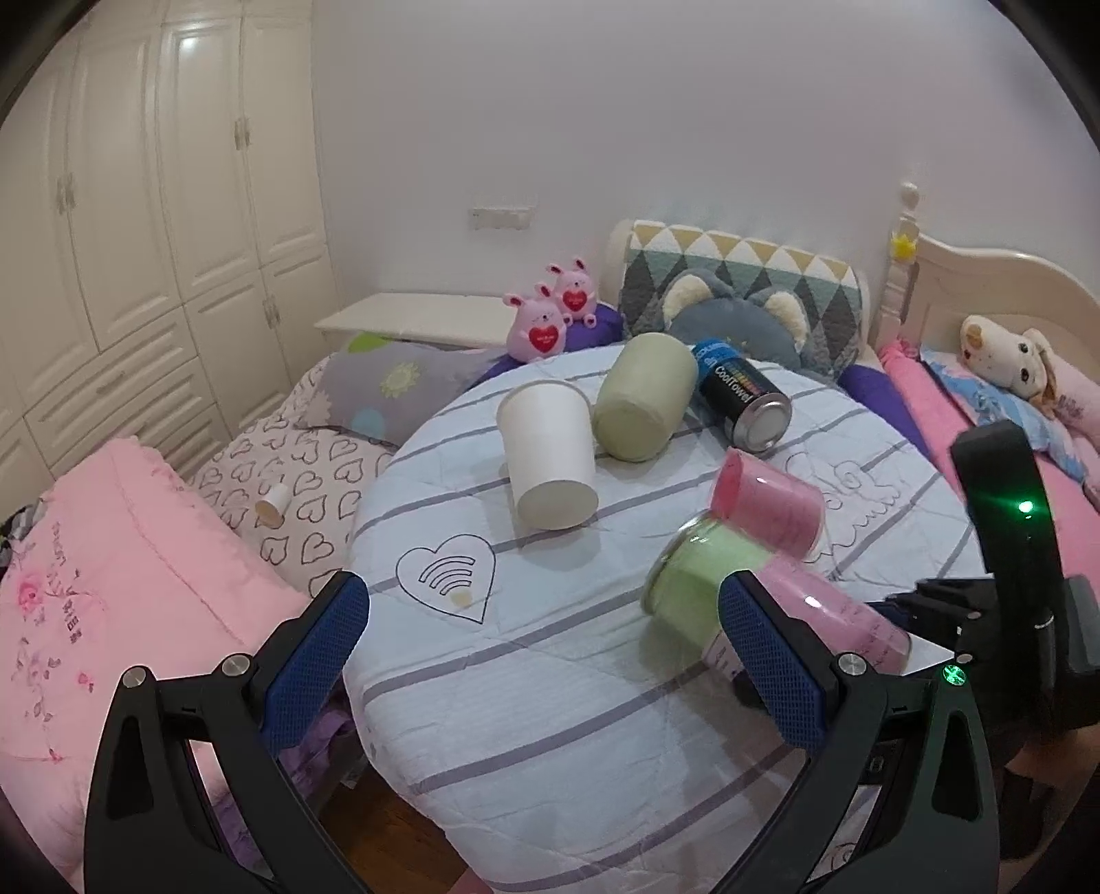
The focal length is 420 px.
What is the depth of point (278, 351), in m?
1.600
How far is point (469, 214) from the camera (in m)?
1.328
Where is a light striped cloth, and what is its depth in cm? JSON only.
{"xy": [570, 746], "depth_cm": 16.4}
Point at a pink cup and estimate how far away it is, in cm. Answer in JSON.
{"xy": [781, 510], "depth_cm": 20.9}
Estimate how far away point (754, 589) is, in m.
0.092
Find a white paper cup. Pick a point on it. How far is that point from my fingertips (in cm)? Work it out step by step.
Where the fingertips would meet: pixel (539, 561), depth ≈ 13.1 cm
White paper cup: pixel (544, 420), depth ≈ 28.0 cm
Ahead = object depth − fingertip depth = 28.0 − 13.1 = 14.9 cm
Right of the fingertips ≈ 0.3 cm
Down from the fingertips ≈ -5.5 cm
Straight-line distance = √(ahead² + right² + down²) = √(14.9² + 0.3² + (-5.5)²) = 15.9 cm
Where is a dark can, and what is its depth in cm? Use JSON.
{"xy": [754, 411], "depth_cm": 31.4}
